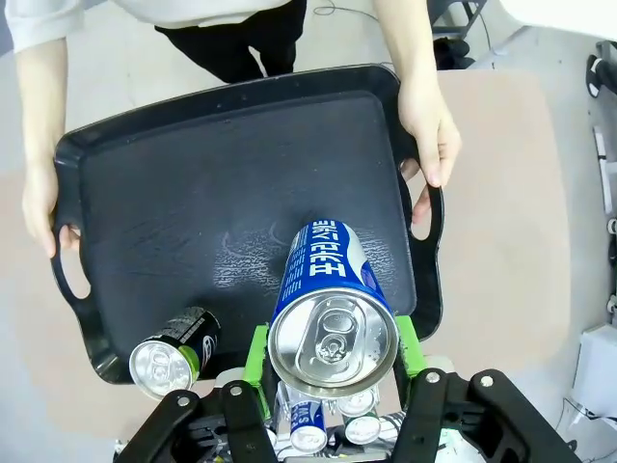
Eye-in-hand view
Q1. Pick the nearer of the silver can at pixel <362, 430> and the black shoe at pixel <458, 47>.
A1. It's the silver can.

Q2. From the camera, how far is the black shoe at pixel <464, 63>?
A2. Around 131.3 cm.

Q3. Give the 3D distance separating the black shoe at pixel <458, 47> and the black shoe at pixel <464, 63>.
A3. Approximately 7.7 cm.

